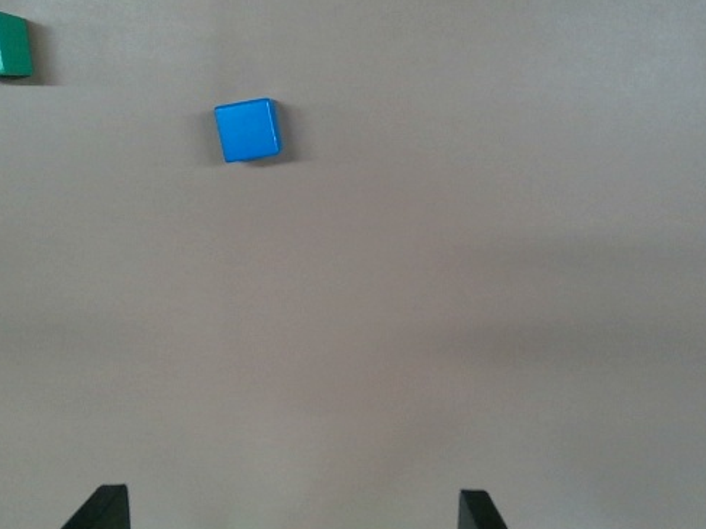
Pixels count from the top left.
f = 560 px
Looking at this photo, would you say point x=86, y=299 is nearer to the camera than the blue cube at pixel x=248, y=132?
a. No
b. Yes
a.
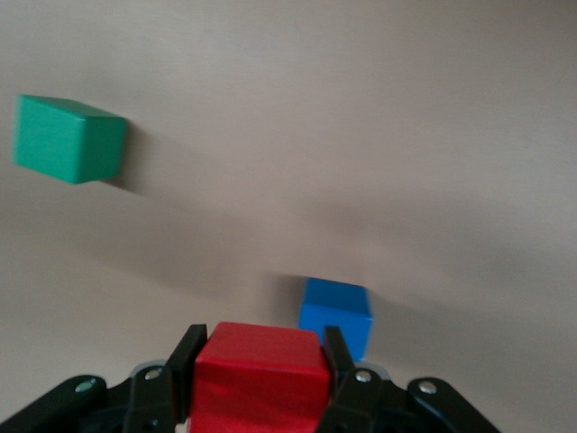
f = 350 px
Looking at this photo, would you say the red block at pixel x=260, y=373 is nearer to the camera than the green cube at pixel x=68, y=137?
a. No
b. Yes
b.
